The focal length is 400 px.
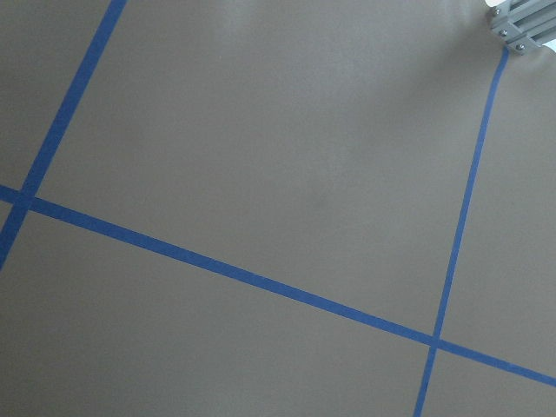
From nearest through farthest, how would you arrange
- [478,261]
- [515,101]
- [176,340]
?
[176,340] < [478,261] < [515,101]

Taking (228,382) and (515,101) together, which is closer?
(228,382)

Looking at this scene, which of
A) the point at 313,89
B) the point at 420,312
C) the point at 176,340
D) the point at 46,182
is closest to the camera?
the point at 46,182

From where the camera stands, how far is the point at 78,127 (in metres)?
0.300

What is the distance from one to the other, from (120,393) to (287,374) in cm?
13.9

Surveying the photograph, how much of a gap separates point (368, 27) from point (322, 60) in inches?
2.75

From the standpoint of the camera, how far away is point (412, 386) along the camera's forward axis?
41.0 cm

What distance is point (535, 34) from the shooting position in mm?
465

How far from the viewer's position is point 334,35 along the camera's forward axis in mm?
395

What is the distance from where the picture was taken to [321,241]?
0.377 m

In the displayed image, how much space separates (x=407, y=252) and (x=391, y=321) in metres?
0.071

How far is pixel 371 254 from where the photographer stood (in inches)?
15.70

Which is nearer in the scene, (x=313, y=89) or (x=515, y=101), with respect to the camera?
(x=313, y=89)

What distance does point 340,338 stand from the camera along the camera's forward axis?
380mm

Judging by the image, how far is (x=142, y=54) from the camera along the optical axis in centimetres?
32.1

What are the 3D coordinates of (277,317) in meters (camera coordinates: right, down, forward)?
(0.000, 0.095, 0.356)

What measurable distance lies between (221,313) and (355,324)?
135 millimetres

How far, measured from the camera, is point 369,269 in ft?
1.302

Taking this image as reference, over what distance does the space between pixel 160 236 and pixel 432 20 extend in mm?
374

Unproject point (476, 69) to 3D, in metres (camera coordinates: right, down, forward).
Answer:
(0.232, -0.165, 0.470)

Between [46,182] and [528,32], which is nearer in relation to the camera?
[46,182]

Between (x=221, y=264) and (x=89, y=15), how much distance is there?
0.220 metres

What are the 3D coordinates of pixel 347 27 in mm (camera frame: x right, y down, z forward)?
(70, -182, 402)
